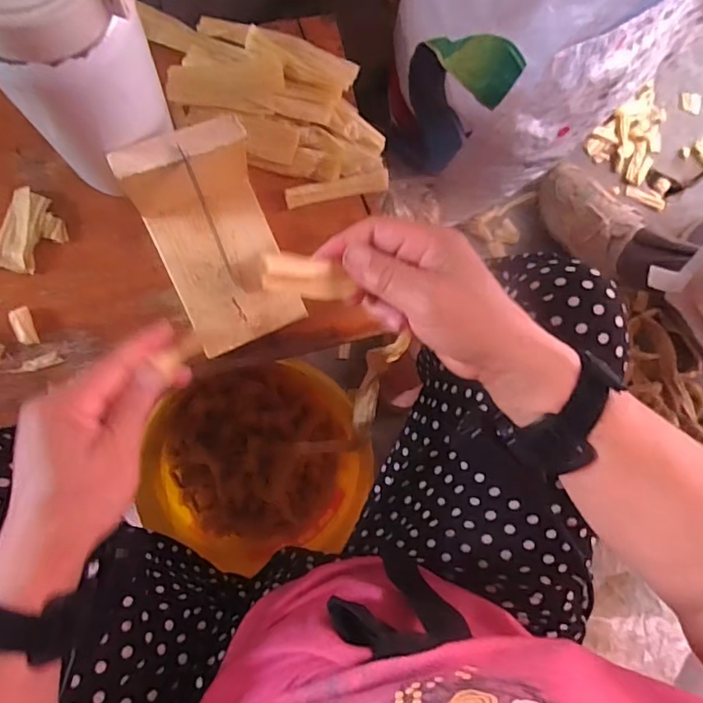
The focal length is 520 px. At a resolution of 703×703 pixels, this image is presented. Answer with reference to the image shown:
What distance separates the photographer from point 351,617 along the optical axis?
32.1 centimetres

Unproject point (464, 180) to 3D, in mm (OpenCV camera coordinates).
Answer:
(159, -241, 749)

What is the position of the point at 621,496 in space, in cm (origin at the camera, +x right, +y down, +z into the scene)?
(15.8, 8.5, 31.0)

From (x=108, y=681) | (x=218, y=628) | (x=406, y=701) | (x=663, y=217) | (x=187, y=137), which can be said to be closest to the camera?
(x=406, y=701)

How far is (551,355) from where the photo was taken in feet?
0.930

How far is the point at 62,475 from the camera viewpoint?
10.00 inches

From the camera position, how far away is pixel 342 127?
384 millimetres

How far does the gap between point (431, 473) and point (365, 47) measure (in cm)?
77.9

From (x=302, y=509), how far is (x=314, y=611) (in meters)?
0.337

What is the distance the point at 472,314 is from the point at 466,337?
0.045 feet

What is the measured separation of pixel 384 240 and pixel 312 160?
11.9cm

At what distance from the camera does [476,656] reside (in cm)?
26.6

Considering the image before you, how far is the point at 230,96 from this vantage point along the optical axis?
358 mm

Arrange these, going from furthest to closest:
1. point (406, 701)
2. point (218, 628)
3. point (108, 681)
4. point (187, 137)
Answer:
point (218, 628) > point (108, 681) > point (187, 137) > point (406, 701)

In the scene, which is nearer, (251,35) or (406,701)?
(406,701)

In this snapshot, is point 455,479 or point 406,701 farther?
point 455,479

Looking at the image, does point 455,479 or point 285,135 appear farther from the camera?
point 455,479

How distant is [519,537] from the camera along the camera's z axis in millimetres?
385

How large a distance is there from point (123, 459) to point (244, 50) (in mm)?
289

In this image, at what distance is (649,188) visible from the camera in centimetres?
97.0

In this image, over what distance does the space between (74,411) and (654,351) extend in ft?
2.929

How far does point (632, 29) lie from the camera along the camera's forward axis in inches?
21.08

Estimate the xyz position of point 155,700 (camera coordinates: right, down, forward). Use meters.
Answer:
(-0.136, 0.242, 0.352)
